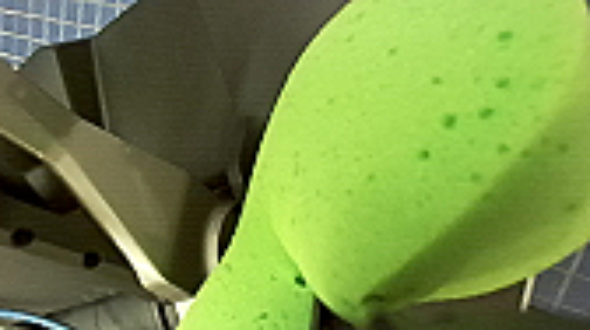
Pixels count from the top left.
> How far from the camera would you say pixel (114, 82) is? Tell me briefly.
The camera is 14.4 inches from pixel (114, 82).
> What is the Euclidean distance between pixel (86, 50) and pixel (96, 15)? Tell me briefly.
Best guess: 14.0 inches.
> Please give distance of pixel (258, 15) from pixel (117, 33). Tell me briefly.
About 8.5 inches.
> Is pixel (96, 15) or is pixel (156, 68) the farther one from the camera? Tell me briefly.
I think pixel (96, 15).
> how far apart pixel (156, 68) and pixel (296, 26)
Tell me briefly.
Straight line: 7.1 inches.
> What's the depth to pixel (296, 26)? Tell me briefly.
That's 9.9 inches.
